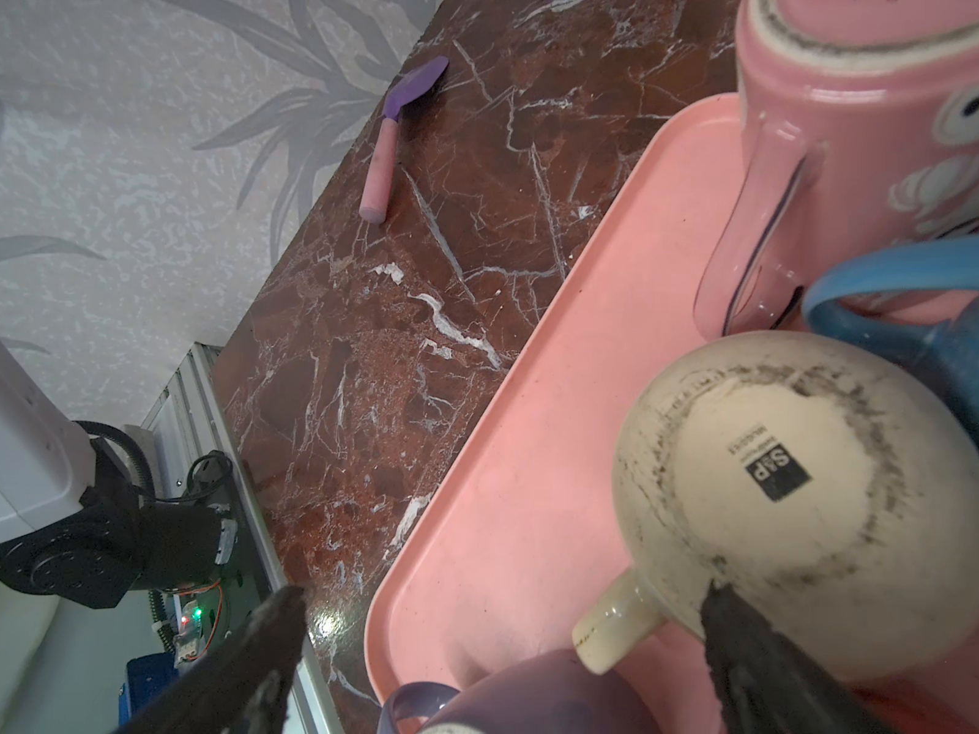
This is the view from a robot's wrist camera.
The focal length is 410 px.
(1) Look at the purple spatula near <380, 172>: is the cream mug near <804, 496> to its left or its right in the photo? Return JSON.
Solution: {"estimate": "right"}
(2) From the camera's view, to reach the purple spatula near <380, 172>, which way must the upside-down pink mug near <880, 127> travel horizontally? Return JSON.
Solution: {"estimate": "left"}
(3) To be at the purple spatula near <380, 172>, must the cream mug near <804, 496> go farther from the camera or closer to it? Return JSON.
Solution: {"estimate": "farther"}
(4) To reach the cream mug near <804, 496> in this image, which way should the purple spatula near <380, 172> go vertically? Return JSON.
Solution: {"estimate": "down"}
(5) relative to the camera, is the purple spatula near <380, 172> farther or closer than the upside-down pink mug near <880, 127>? Return JSON.
Solution: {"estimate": "farther"}
